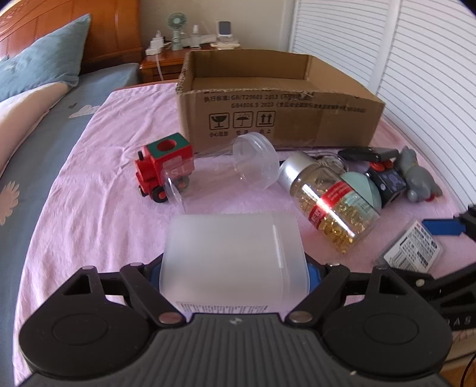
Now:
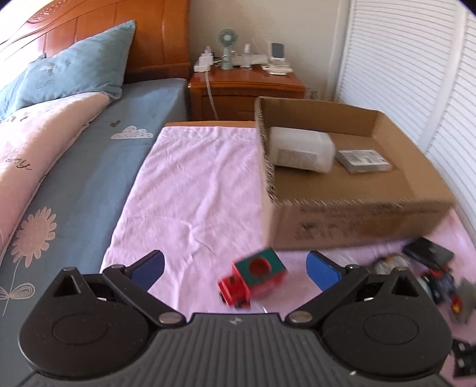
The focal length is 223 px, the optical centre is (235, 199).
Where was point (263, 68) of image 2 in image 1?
[212, 45]
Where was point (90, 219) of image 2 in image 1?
[47, 180]
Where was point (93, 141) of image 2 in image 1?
[53, 122]
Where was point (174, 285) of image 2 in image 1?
[104, 193]
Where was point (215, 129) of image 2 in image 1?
[155, 86]
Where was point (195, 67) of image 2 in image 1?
[147, 51]
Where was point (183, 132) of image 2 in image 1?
[127, 92]
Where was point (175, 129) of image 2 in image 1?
[121, 92]
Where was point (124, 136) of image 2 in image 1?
[80, 114]
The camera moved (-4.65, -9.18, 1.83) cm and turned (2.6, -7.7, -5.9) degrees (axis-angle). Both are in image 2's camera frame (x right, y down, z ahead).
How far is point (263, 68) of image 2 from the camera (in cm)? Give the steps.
Match in image 1: (212, 45)
Lens distortion: too large to triangulate
Estimated depth ~ 86.9 cm
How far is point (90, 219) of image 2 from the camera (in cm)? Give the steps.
Match in image 1: (47, 180)
Lens distortion: too large to triangulate
Estimated depth ~ 34.4 cm
